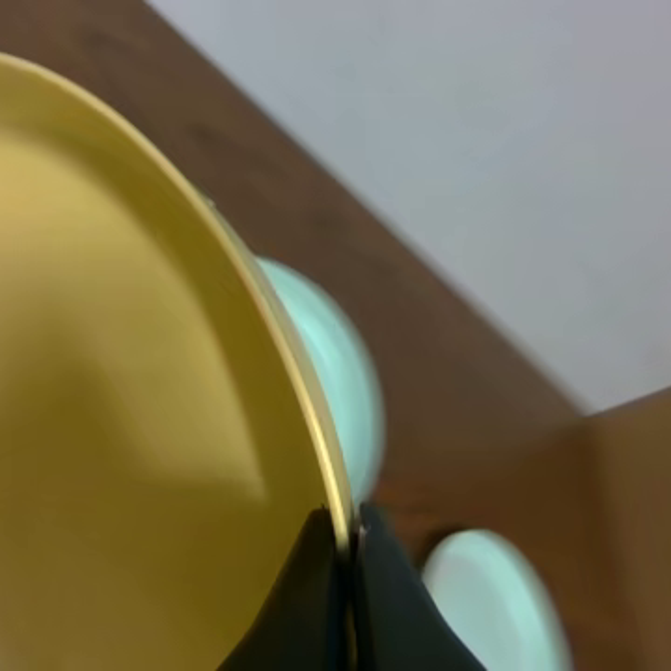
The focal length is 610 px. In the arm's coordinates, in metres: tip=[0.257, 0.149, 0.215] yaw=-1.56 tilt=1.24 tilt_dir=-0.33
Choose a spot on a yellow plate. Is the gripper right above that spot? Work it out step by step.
Yellow plate: pixel (2, 375)
Spot straight below the gripper: (109, 630)
Gap right in the image ≈ -0.041 m
Gap up in the image ≈ 0.049 m
Image right, in the arm's axes = (cos(yaw), sin(yaw)) = (cos(-1.56), sin(-1.56)) = (0.011, -1.000)
Image up, in the arm's axes = (-sin(yaw), cos(yaw)) = (1.000, 0.011)
Move = gap right × image right + gap up × image up = -0.041 × (0.011, -1.000) + 0.049 × (1.000, 0.011) = (0.049, 0.042) m
New position = tip + move = (0.257, 0.149) + (0.049, 0.042) = (0.306, 0.191) m
Distance to move = √(0.049² + 0.042²) = 0.065 m
Lined up (within 0.02 m)? 0.065 ≥ 0.02, so no
